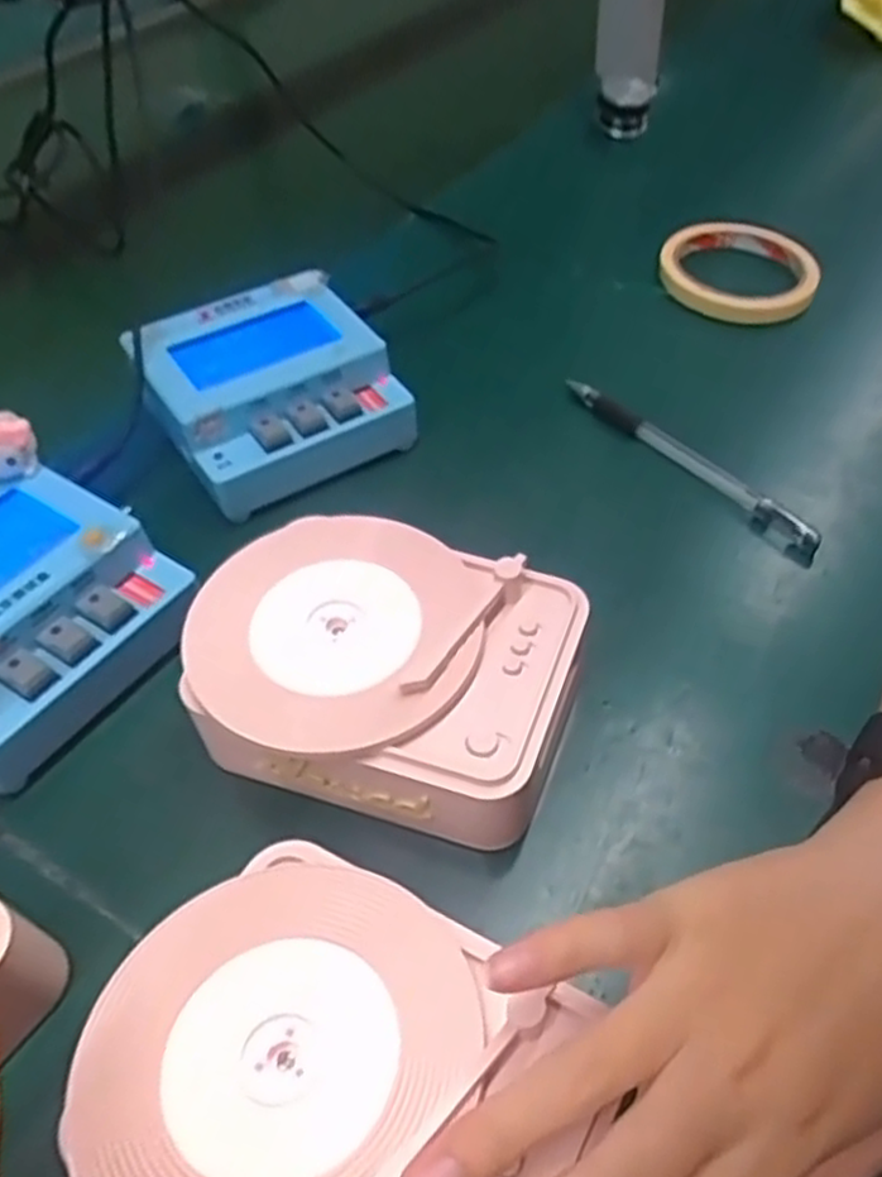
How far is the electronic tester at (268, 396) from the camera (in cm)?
41.2
